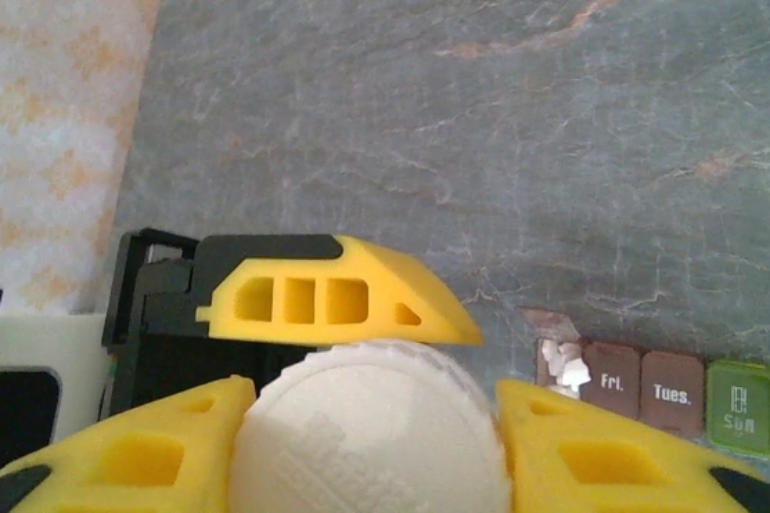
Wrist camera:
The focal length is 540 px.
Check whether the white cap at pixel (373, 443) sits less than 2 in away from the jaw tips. Yes.
